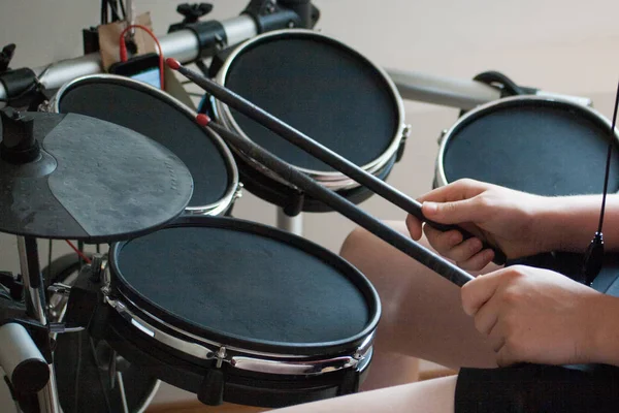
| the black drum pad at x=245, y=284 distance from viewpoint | 1149mm |
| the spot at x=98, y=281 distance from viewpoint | 1107mm |
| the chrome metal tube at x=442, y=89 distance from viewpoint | 1562mm |
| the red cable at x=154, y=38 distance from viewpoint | 1388mm |
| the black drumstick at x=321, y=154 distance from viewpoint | 1198mm |
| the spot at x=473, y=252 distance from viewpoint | 1178mm |
